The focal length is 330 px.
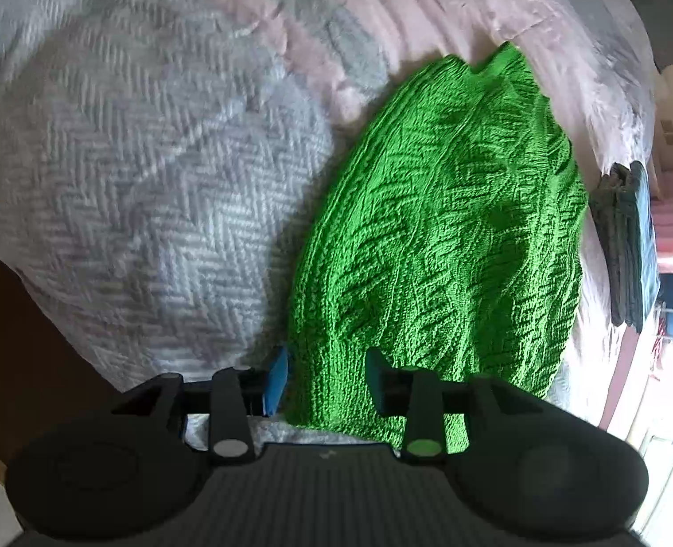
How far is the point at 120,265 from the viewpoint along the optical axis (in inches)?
5.89

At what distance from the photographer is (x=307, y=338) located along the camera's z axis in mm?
191

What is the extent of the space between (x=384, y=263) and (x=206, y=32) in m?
0.211

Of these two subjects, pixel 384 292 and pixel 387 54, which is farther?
pixel 387 54

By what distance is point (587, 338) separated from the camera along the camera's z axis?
465 millimetres

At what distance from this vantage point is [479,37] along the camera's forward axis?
13.70 inches

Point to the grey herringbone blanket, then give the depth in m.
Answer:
(148, 177), 0.157 m

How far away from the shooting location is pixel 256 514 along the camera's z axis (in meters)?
0.043

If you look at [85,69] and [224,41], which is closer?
[85,69]

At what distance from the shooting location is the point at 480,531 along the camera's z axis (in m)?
0.038

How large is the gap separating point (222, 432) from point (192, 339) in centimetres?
11.6

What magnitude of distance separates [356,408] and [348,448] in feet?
0.440

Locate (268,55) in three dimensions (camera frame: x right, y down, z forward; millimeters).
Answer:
(-48, -158, 200)

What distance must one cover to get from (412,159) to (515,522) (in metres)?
0.244

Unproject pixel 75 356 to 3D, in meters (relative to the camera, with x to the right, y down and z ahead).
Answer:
(-0.148, 0.047, 0.141)

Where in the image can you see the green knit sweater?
(445, 240)

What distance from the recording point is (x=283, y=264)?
202 millimetres

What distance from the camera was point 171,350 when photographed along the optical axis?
163 mm

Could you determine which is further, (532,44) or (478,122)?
(532,44)
